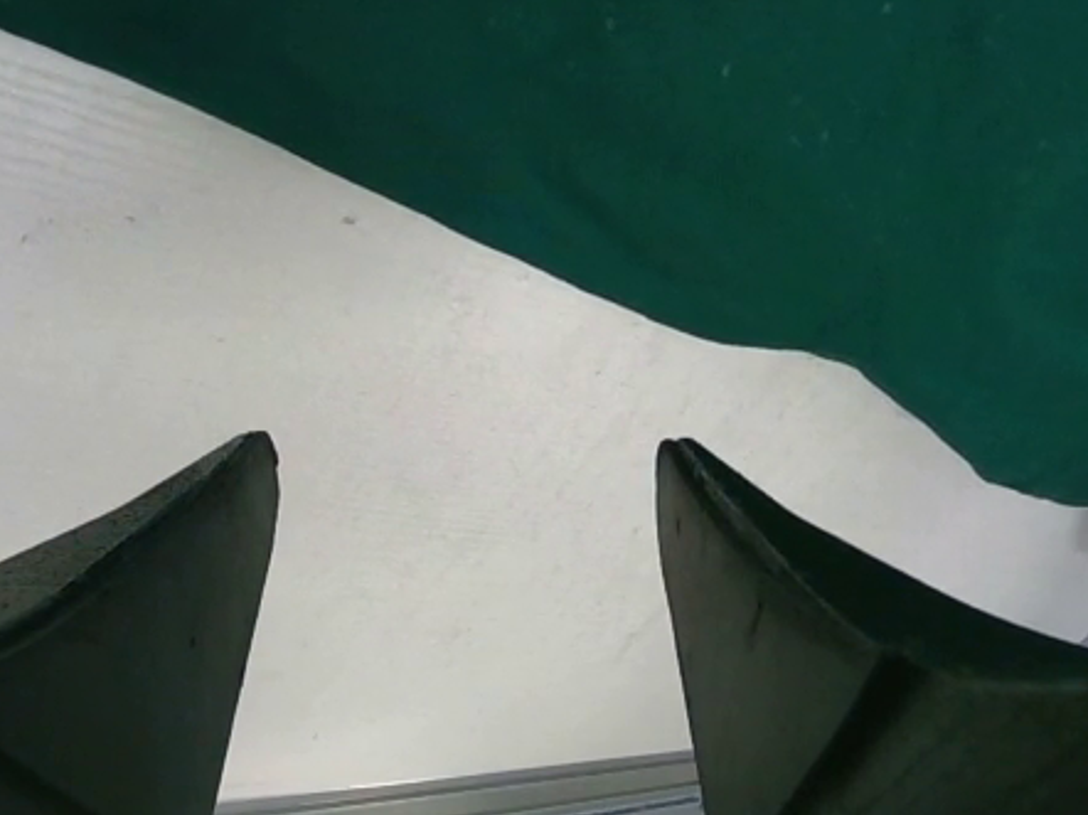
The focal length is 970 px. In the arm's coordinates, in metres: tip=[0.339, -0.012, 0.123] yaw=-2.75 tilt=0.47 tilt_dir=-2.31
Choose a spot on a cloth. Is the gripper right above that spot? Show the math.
Cloth: pixel (877, 55)
Where the gripper would land: (299, 156)
Offset right in the image ≈ 0.135 m
Offset up in the image ≈ 0.013 m
Image right, in the arm's axes = (cos(yaw), sin(yaw)) = (cos(-2.75), sin(-2.75)) = (-0.924, -0.382)
Image up, in the arm's axes = (-sin(yaw), cos(yaw)) = (0.382, -0.924)
Move = offset right × image right + offset up × image up = 0.135 × (-0.924, -0.382) + 0.013 × (0.382, -0.924) = (-0.120, -0.064) m
New position = tip + move = (0.339, -0.012) + (-0.120, -0.064) = (0.219, -0.076) m
Distance to move = √((-0.120)² + (-0.064)²) = 0.136 m
Lined up (within 0.02 m)? 0.136 ≥ 0.02, so no
